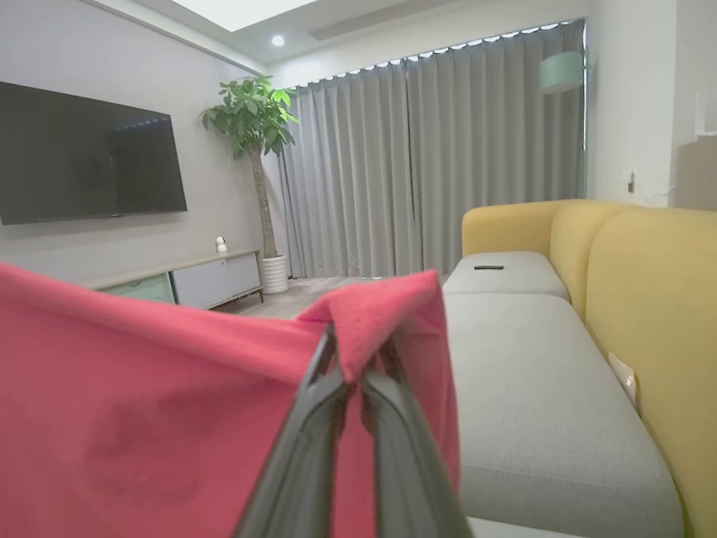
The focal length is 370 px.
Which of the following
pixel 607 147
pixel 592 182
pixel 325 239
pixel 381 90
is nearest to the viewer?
pixel 607 147

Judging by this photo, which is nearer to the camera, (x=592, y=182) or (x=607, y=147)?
(x=607, y=147)

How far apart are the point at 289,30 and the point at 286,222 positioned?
6.126 ft

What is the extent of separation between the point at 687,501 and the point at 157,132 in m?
3.21

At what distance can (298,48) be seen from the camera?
384.5 centimetres

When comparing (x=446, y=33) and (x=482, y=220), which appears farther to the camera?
(x=446, y=33)

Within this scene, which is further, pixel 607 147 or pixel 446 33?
pixel 446 33

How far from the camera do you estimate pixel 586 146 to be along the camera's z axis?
3.12 m

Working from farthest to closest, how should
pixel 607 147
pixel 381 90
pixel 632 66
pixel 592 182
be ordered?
1. pixel 381 90
2. pixel 592 182
3. pixel 607 147
4. pixel 632 66

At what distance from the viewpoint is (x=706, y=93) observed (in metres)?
1.33

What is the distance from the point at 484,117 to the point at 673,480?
3.42 m

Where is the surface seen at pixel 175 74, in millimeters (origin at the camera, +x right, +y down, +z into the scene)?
(-1450, -1542, 2983)

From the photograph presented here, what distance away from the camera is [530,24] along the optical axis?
3.17 m

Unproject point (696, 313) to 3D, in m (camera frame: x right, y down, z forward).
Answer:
(0.531, 0.069, 0.568)

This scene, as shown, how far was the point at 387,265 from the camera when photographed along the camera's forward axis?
4.01 metres

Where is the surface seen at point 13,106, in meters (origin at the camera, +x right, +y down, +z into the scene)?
(-1.784, -0.846, 1.865)

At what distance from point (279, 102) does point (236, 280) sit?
1.71m

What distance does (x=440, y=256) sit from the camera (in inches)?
149.86

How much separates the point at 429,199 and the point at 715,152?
8.662 ft

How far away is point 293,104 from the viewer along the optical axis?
13.482 ft

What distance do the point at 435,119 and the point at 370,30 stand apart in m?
1.05

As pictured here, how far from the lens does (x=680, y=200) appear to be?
1.41 meters

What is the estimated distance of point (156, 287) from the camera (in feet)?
7.57
